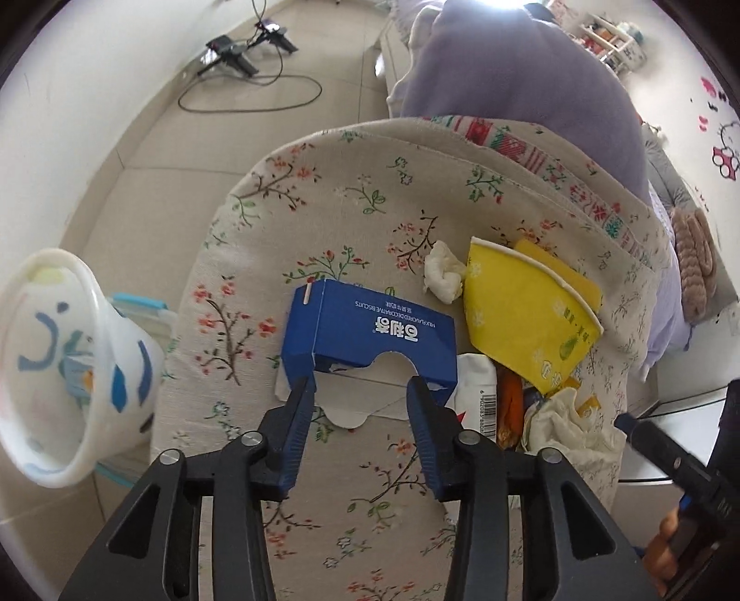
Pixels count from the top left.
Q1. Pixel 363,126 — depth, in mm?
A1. Roughly 176 mm

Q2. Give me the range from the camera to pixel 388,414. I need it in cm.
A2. Roughly 17.3 cm

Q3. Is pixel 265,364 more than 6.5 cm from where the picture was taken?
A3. Yes

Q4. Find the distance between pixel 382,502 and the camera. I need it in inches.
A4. Roughly 6.1 in

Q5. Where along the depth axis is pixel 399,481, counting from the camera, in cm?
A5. Roughly 16.3 cm

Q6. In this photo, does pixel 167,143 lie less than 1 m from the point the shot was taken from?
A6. Yes

